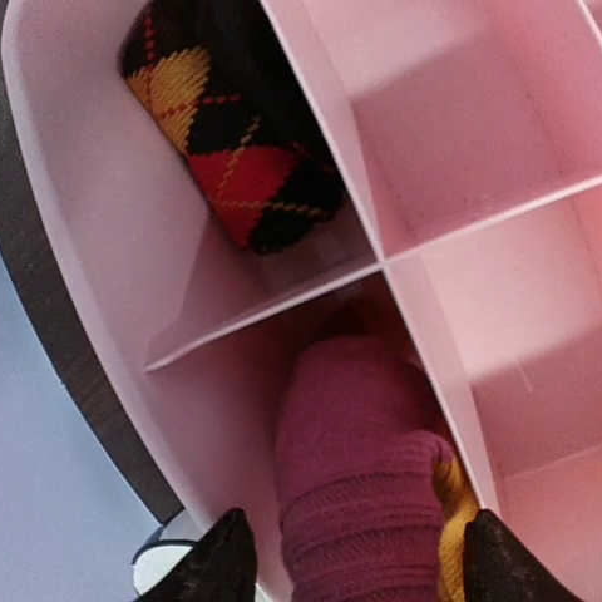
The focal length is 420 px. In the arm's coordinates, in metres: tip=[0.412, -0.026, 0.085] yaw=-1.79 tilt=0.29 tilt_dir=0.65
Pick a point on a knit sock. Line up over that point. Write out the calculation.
Knit sock: at (361, 514)
Where the gripper would land: (399, 409)
Error right in the picture ≈ 0.004 m
Error up in the picture ≈ 0.018 m, after correcting for the viewing angle (in raw pixels, the point is below the landing spot)
Picture right, in the arm's axes = (cos(yaw), sin(yaw)) = (cos(-1.79), sin(-1.79)) = (-0.217, -0.976)
Picture up, in the arm's axes = (-sin(yaw), cos(yaw)) = (0.976, -0.217)
Move = error right * picture right + error up * picture up = 0.004 * (-0.217, -0.976) + 0.018 * (0.976, -0.217) = (0.017, -0.008) m
Target = tip + move = (0.412, -0.026) + (0.017, -0.008) = (0.429, -0.034) m
Length of the move = sqrt(0.017^2 + (-0.008)^2) = 0.019 m
Lined up to begin with (within 0.02 m)? 0.019 < 0.02, so yes
